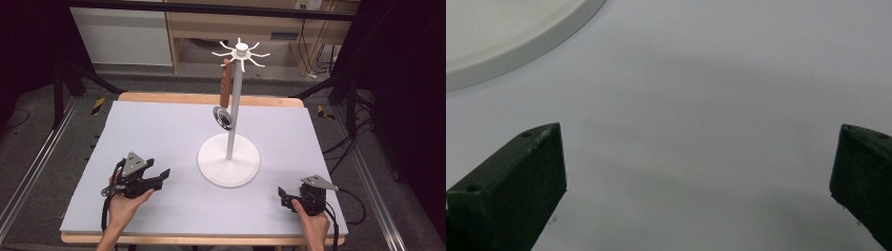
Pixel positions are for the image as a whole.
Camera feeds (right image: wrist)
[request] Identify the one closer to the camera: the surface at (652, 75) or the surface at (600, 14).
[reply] the surface at (652, 75)
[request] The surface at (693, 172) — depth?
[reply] 11.7 cm
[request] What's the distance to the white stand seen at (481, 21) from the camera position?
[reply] 16.3 cm
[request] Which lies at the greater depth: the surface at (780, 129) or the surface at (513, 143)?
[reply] the surface at (780, 129)
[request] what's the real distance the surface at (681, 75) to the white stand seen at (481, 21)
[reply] 11.5 cm
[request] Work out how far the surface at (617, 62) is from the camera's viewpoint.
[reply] 15.0 cm
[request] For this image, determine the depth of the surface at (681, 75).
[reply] 14.3 cm
